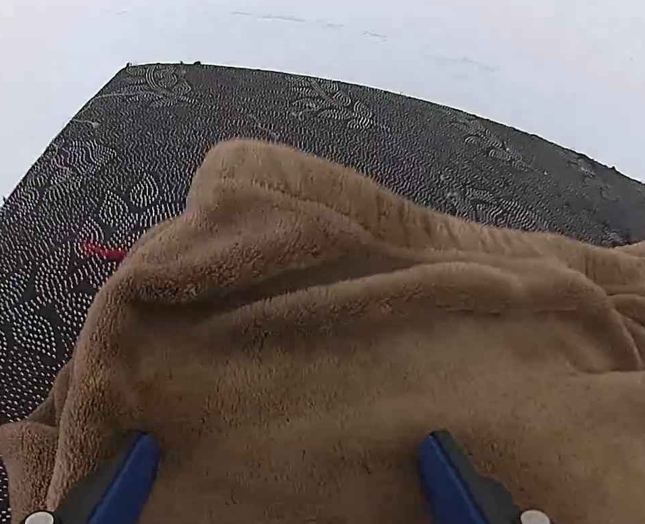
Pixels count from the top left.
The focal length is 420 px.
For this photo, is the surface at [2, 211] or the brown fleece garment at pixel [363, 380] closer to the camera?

The brown fleece garment at pixel [363, 380].

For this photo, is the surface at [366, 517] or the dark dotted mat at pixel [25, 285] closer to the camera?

The surface at [366, 517].

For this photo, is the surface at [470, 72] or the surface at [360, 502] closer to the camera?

The surface at [360, 502].

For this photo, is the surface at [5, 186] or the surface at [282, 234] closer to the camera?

The surface at [282, 234].

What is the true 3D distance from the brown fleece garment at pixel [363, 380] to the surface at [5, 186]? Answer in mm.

612 mm.

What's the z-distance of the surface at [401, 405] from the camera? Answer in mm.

130 mm.

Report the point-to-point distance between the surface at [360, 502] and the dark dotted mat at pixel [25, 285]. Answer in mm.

182 mm.

